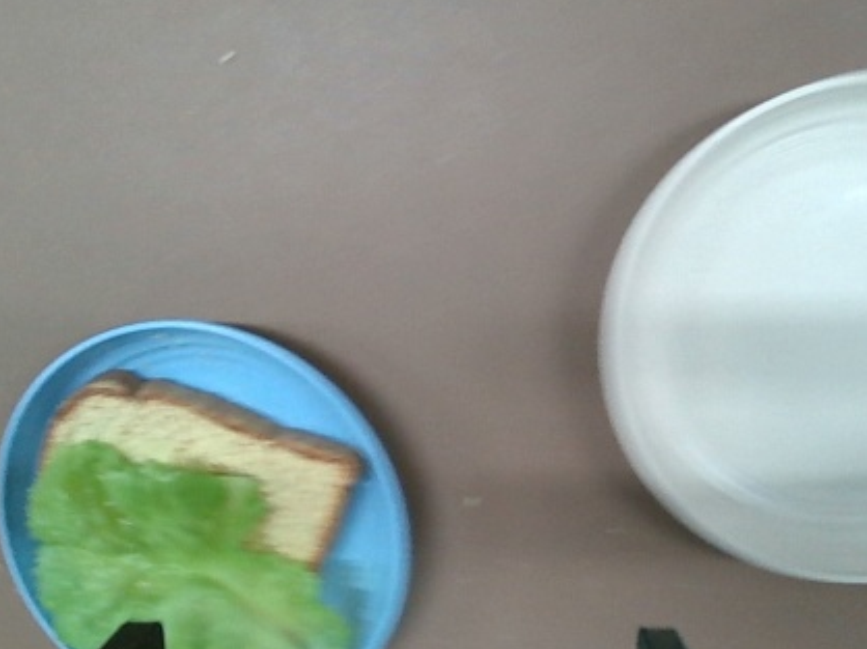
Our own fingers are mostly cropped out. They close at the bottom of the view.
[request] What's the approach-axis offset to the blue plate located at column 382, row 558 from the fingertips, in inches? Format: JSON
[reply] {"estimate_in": 7.6}
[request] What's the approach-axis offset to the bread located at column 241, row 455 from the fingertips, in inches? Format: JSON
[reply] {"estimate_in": 7.6}
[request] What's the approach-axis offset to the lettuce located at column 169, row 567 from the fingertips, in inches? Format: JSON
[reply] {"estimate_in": 7.5}
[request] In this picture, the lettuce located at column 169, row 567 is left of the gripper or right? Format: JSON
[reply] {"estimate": "left"}
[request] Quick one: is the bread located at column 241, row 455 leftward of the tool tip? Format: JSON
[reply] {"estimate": true}
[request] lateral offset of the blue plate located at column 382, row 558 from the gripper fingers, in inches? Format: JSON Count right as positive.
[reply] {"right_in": -0.9}
